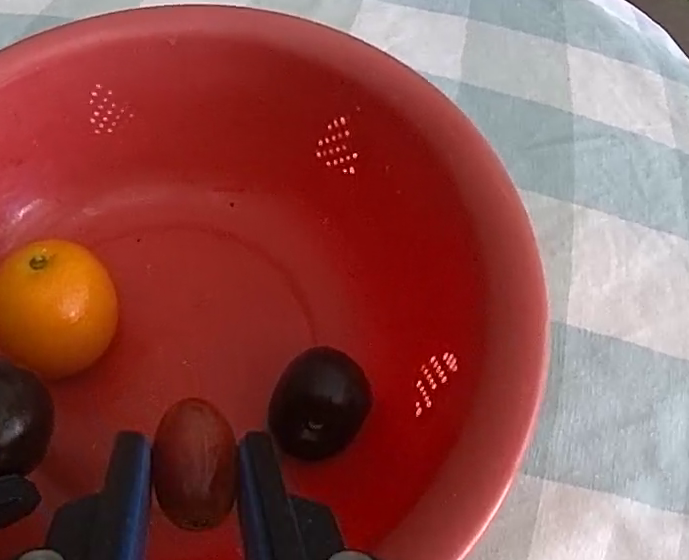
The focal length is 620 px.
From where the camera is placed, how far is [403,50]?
270 millimetres

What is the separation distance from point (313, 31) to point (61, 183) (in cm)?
10.0

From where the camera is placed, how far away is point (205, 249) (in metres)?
0.199

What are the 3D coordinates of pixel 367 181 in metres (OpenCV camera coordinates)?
(0.008, -0.030, 0.185)

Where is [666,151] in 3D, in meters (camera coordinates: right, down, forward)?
(0.151, -0.057, 0.250)

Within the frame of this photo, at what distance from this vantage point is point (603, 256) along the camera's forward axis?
0.704 ft

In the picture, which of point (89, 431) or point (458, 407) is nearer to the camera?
point (458, 407)

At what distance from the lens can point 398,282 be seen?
17.4 cm

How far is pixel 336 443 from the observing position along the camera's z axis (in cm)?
15.5

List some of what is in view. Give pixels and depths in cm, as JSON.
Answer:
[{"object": "reddish oval fruit", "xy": [194, 475], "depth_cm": 11.2}, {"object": "red basin", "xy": [489, 243], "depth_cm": 14.4}]

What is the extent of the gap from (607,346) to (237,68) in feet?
0.499

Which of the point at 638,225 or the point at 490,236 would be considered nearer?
the point at 490,236

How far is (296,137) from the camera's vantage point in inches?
7.63

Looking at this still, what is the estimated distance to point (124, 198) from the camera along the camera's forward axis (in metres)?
0.203

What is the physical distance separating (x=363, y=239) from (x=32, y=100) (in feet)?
0.383

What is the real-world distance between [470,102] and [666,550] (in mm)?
187

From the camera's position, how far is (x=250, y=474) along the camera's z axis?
105mm

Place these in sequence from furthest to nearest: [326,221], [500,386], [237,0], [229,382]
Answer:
1. [237,0]
2. [326,221]
3. [229,382]
4. [500,386]
